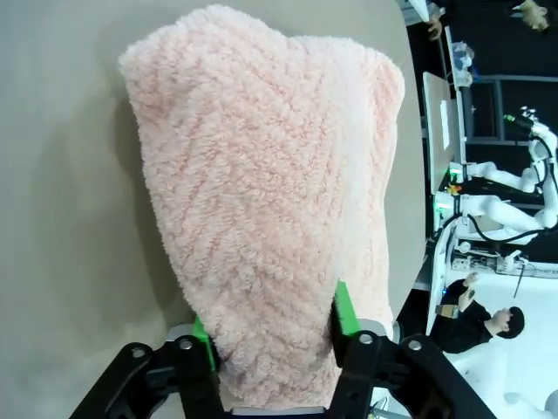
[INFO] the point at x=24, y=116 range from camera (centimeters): 9.0
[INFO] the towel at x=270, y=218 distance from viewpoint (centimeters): 11.6
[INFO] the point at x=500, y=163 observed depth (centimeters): 341.8
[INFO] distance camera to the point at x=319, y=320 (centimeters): 12.2
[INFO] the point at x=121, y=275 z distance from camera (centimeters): 13.2
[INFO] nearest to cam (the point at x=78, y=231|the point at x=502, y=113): point at x=78, y=231
